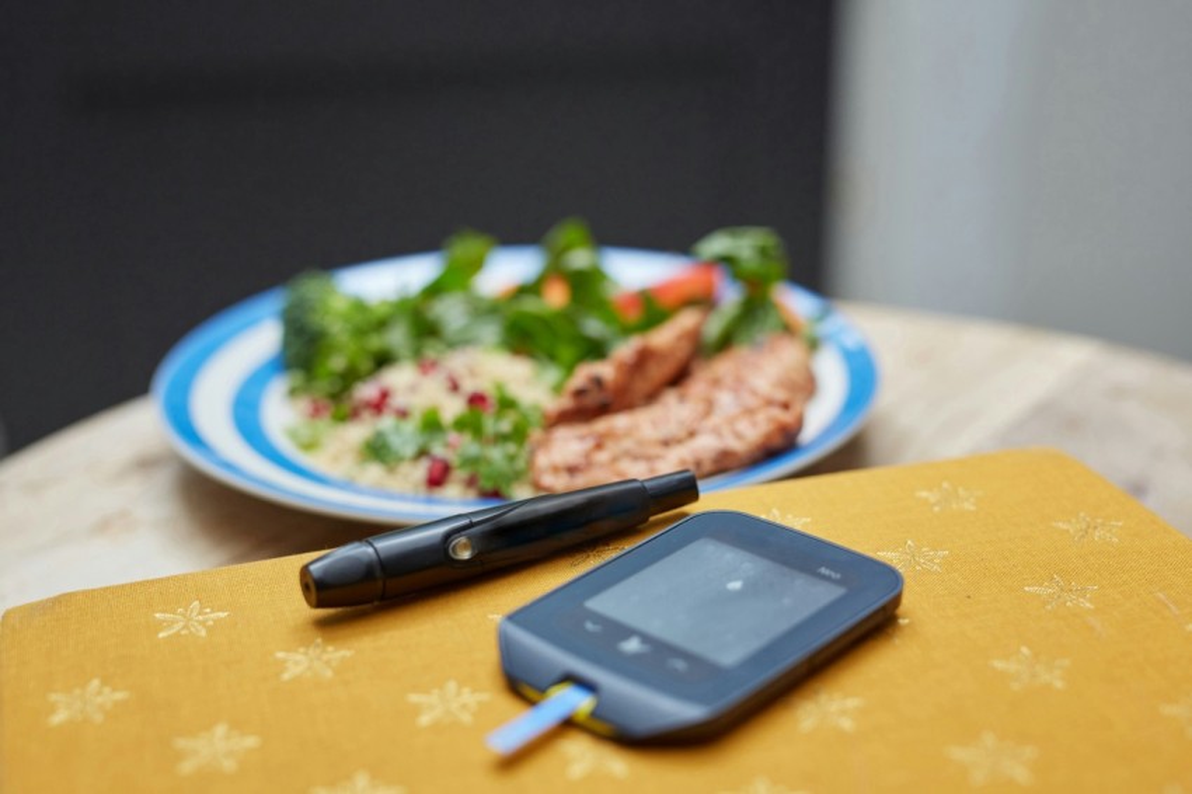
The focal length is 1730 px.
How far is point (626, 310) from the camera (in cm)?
69.8
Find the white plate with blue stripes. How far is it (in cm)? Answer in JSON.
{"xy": [258, 408], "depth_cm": 61.9}
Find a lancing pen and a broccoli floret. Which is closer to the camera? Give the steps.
Lancing pen: at (484, 540), depth ≈ 41.8 cm
Broccoli floret: at (330, 337), depth ≈ 64.5 cm
Comparison: 41.8 < 64.5
Closer: lancing pen
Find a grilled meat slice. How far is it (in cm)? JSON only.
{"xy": [689, 421], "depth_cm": 56.7}
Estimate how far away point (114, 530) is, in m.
0.534
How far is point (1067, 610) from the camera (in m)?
0.401
